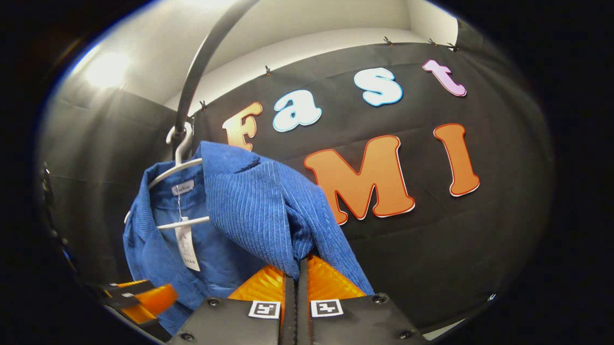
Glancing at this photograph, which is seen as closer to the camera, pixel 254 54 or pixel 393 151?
pixel 393 151

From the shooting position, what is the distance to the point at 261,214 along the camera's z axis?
0.12 meters

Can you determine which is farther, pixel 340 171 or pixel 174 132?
pixel 340 171

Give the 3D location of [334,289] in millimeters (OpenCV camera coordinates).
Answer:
(17, 75, 78)

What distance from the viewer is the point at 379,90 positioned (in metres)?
0.65

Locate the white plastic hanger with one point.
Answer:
(178, 166)

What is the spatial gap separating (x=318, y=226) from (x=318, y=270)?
0.136 feet

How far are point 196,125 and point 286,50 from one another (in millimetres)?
1407

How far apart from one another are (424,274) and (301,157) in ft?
2.57

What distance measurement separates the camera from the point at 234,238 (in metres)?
0.11

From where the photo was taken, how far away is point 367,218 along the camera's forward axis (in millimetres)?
599

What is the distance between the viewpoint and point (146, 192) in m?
0.20

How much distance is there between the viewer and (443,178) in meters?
0.51

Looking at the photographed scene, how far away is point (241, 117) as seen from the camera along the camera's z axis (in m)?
0.89

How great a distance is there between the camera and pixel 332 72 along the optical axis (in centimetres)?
75.1

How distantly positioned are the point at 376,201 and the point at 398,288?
464 millimetres

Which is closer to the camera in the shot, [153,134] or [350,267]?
[350,267]

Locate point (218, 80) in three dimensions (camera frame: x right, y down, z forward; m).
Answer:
(-1.090, -1.356, 1.736)
